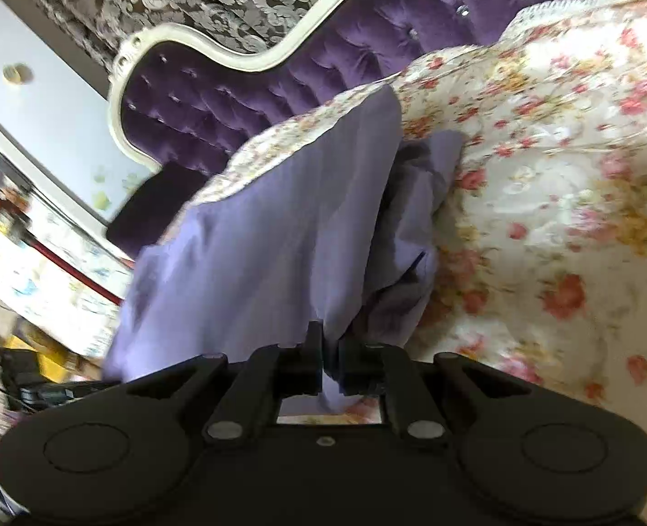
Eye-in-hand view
Quick sanity check: point (403,101) more than 90 centimetres out from the camera? (Y/N) N
Could you estimate how far point (429,71) is from the camera (centimeters)? Digits only. 38.3
i need the depth for point (241,36)
[centimeters] Digits only. 62.9
